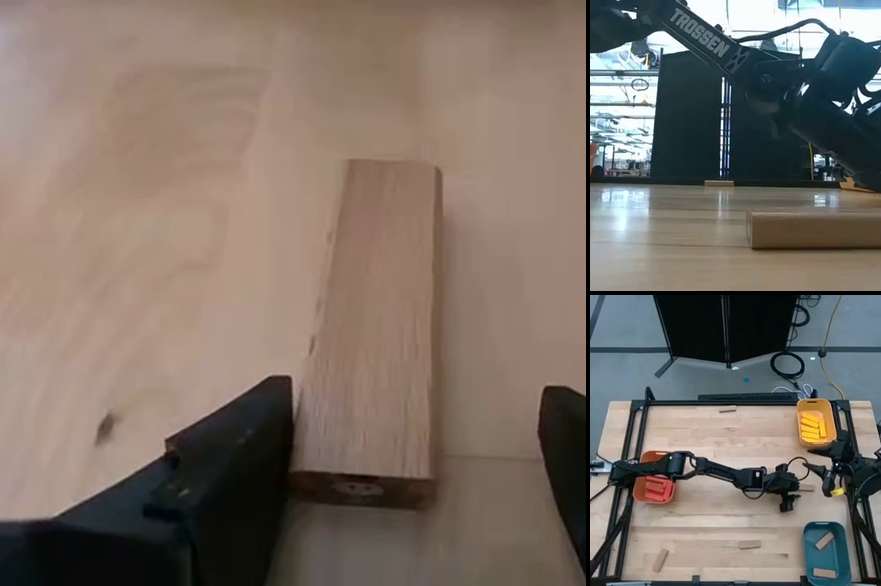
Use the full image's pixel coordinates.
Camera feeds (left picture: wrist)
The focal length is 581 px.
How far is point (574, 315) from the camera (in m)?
0.116
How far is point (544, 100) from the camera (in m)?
0.156
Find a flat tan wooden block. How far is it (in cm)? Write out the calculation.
Position in the image: (374, 329)
Endpoints: (315, 330), (435, 336)
Size in pixels = √((435 − 315)² + (336 − 330)²) = 120 px
True size ≈ 2.1 cm
Distance from the camera = focal length × true size / size in pixels = 581 × 2.1 / 120 = 10.2 cm
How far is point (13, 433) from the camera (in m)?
0.100
